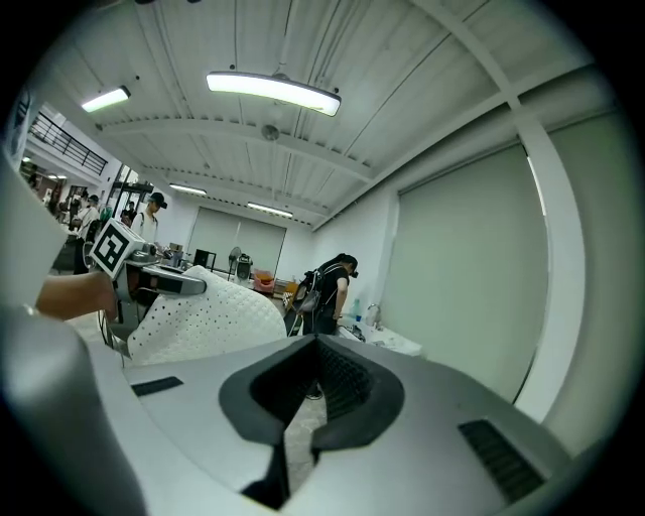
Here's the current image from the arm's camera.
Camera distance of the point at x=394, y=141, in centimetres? 145.2 cm
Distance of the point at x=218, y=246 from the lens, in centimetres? 449.1 cm
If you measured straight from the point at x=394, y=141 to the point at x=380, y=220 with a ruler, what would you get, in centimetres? 103.8 cm
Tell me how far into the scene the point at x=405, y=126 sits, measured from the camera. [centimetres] 119.9 cm
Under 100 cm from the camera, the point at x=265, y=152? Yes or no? No
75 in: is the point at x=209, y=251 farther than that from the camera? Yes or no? Yes
